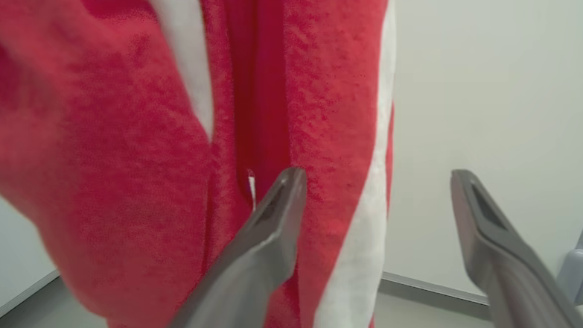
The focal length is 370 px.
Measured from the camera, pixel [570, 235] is 0.556 m away.
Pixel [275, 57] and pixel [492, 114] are 0.531 m apart.
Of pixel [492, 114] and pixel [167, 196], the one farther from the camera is pixel [492, 114].
